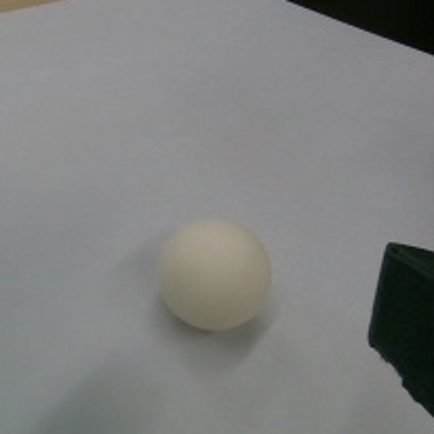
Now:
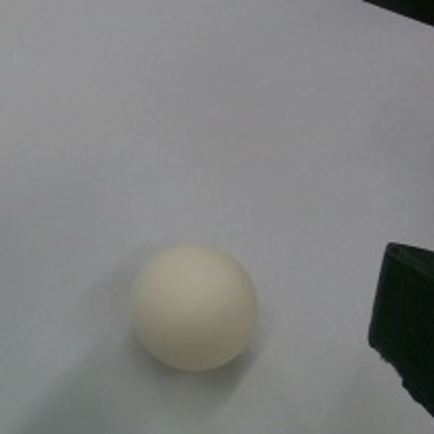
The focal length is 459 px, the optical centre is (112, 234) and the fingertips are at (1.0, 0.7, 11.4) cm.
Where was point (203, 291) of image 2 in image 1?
[224, 257]
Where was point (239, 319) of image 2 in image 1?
[255, 283]
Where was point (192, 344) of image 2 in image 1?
[213, 303]
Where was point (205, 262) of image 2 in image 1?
[226, 234]
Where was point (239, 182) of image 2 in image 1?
[250, 182]
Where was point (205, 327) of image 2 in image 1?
[225, 288]
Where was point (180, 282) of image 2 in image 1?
[204, 253]
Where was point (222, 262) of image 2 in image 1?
[241, 235]
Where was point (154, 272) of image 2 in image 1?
[180, 242]
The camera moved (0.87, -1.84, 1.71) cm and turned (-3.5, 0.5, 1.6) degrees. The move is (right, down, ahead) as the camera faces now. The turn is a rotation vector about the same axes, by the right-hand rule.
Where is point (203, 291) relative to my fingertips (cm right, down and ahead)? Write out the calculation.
Same point in image 1: (224, 257)
Lens distortion: small
Corrected for the turn = (224, 257) rotated by (3.5, -0.5, -1.6) degrees = (220, 226)
Parallax in y = 226 - 291 = -65 px
Pixels from centre = 226 - 234 = -8 px
Depth = (focal length × move down - pixels from centre × move ahead) / parallax = (459 × (-1.84) - (-8) × 1.71) / (-65) = (-844.56 - (-13.68)) / (-65) = -830.88 / (-65) = 12.8 cm
Right of the camera = (x - centre x) × depth / focal length = (203 - 112) × 12.8 / 459 = 2.5 cm
Down from the camera = (y - centre y) × depth / focal length = (291 - 234) × 12.8 / 459 = 1.6 cm
Offset = (right, down, depth) - fingertips = (2.5, 1.6, 12.8) - (1.0, 0.7, 11.4) = (1.5, 0.9, 1.4) cm
If I closed now, would that point be between the fingertips? maybe
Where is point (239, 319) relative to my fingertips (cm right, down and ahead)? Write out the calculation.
Same point in image 1: (255, 283)
Lens distortion: small
Corrected for the turn = (255, 283) rotated by (3.5, -0.5, -1.6) degrees = (251, 251)
Parallax in y = 251 - 319 = -68 px
Pixels from centre = 251 - 234 = 17 px
Depth = (focal length × move down - pixels from centre × move ahead) / parallax = (459 × (-1.84) - 17 × 1.71) / (-68) = (-844.56 - 29.07) / (-68) = -873.63 / (-68) = 12.8 cm
Right of the camera = (x - centre x) × depth / focal length = (239 - 112) × 12.8 / 459 = 3.5 cm
Down from the camera = (y - centre y) × depth / focal length = (319 - 234) × 12.8 / 459 = 2.4 cm
Offset = (right, down, depth) - fingertips = (3.5, 2.4, 12.8) - (1.0, 0.7, 11.4) = (2.5, 1.7, 1.4) cm
If I closed now, would that point be between the fingertips? no
